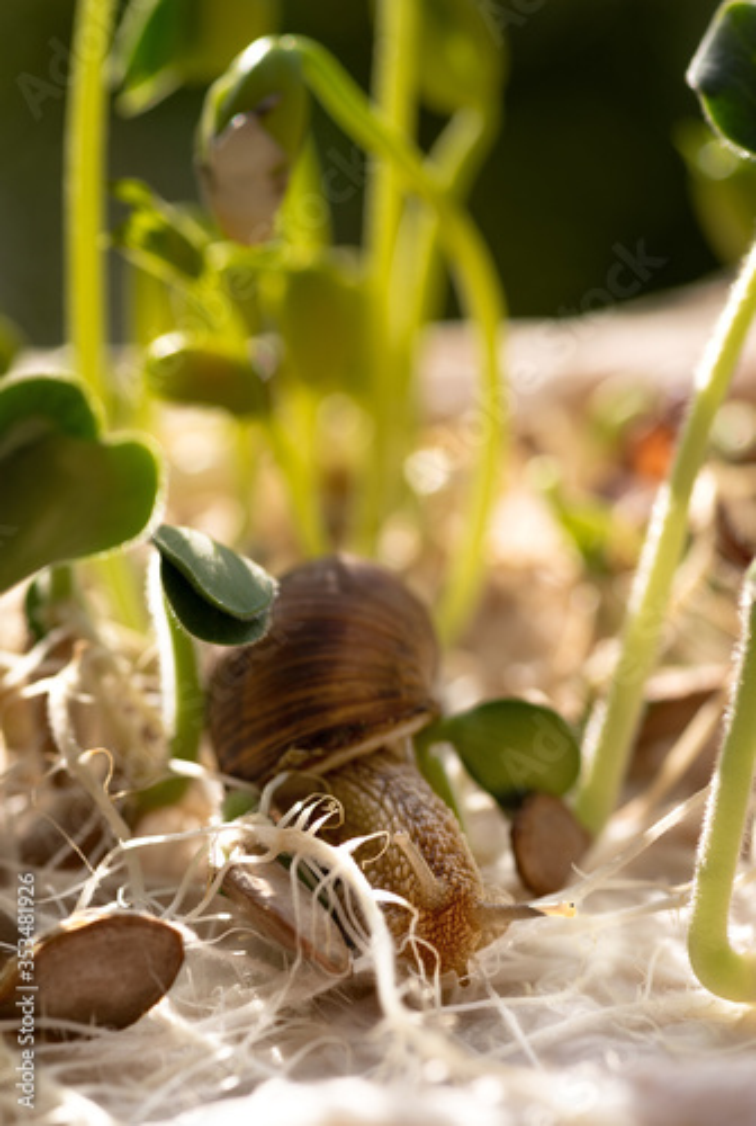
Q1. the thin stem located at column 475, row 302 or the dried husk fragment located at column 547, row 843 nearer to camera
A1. the dried husk fragment

